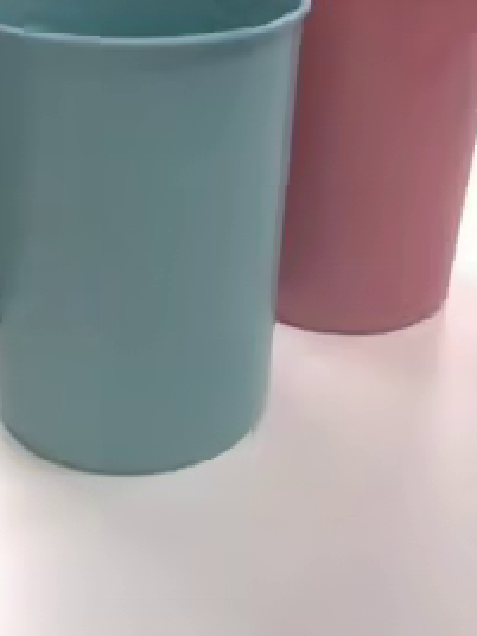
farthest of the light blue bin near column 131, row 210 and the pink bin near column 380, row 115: the pink bin
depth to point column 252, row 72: 15 inches
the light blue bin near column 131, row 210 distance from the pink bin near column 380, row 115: 7 inches
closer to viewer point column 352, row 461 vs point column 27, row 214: point column 27, row 214
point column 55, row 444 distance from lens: 18 inches
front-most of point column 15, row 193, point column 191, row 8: point column 15, row 193
